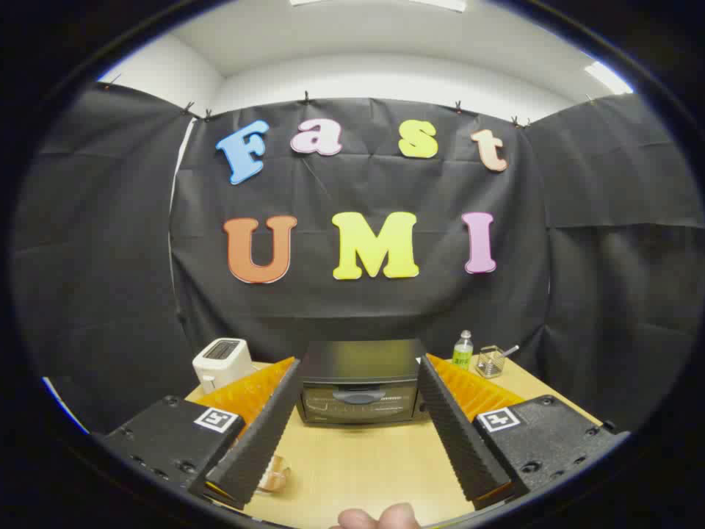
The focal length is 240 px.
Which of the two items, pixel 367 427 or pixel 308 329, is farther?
pixel 308 329

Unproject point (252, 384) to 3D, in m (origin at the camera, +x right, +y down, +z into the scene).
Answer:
(-0.055, 0.073, 0.103)

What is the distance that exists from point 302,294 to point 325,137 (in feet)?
2.62

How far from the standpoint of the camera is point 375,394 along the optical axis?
0.42 meters

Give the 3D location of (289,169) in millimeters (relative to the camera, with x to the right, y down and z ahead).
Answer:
(-278, -477, 934)

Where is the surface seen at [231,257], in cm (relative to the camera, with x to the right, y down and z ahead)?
(-52.4, -3.6, 93.2)

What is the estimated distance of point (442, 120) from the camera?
0.93m

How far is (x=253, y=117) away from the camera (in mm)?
919

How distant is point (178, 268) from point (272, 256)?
51.3cm

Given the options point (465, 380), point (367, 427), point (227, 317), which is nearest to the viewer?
point (465, 380)

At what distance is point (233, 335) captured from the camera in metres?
0.92

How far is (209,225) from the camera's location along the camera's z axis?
92.4cm

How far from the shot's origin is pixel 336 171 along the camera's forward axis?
36.78 inches

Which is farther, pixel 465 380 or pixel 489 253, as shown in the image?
pixel 489 253

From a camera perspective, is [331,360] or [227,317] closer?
[331,360]

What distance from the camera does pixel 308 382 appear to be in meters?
0.44

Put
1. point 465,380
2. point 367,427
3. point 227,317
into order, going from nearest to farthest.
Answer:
point 465,380 → point 367,427 → point 227,317

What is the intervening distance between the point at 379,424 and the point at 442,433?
552 mm

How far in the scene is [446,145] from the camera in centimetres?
93.0

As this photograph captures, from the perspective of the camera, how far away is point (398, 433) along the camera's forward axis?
17.30 inches

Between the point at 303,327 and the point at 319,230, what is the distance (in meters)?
0.46

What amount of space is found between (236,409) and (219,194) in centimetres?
111.9

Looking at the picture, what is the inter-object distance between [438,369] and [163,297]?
46.12 inches
